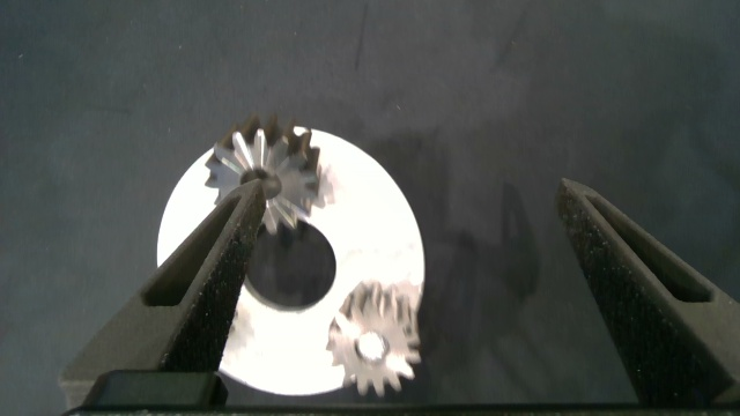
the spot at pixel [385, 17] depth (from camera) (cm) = 18.3
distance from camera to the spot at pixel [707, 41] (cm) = 17.6
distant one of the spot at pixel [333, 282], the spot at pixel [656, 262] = spot at pixel [333, 282]
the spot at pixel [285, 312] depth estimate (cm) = 19.8
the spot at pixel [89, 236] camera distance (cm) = 20.4
